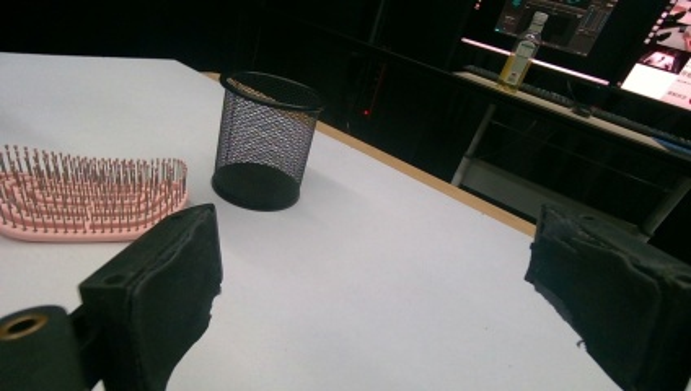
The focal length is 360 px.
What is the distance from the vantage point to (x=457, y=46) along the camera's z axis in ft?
5.069

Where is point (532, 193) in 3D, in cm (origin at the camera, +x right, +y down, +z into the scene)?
(85.7, -1.1, 161.6)

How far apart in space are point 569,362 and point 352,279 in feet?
0.545

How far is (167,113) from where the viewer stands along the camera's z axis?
0.437 m

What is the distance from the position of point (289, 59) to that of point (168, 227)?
4.907 feet

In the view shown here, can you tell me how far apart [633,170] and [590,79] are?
1.381ft

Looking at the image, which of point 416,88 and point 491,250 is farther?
point 416,88

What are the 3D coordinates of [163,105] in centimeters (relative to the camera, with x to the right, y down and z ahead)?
(-23.4, -11.7, 45.7)

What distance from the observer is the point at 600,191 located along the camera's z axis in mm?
1516

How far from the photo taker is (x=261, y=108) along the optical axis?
26.6 cm

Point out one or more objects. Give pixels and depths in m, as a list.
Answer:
- bottle (525,51): 1.132 m
- pink hairbrush (85,199): 0.247 m

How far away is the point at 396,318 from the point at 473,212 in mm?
235

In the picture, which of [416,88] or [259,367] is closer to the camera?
[259,367]

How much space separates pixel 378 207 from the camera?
1.238 ft

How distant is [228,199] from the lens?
0.308 m

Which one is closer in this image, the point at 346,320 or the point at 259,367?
the point at 259,367

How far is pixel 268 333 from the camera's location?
205 mm

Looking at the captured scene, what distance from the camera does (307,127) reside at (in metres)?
0.294
